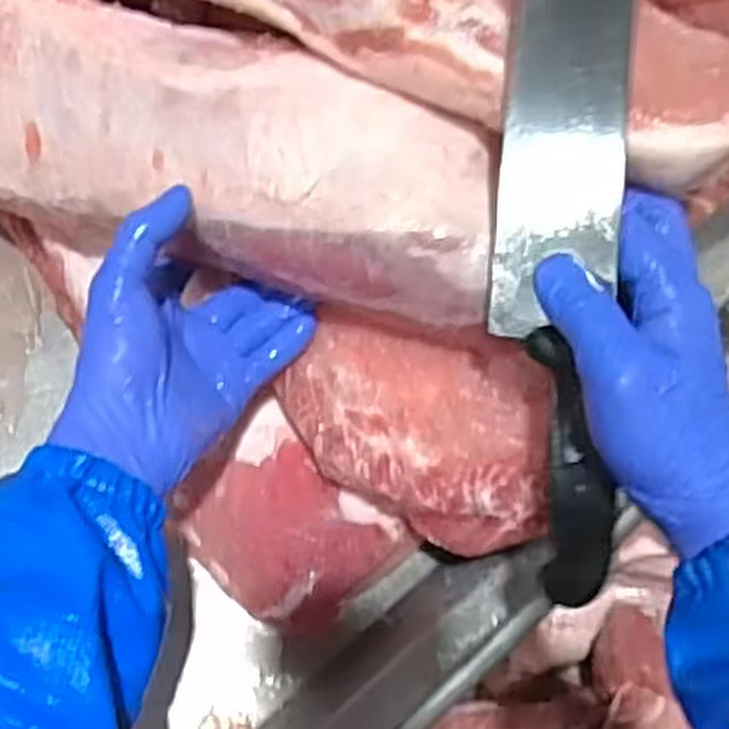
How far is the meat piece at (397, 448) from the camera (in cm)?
49.6
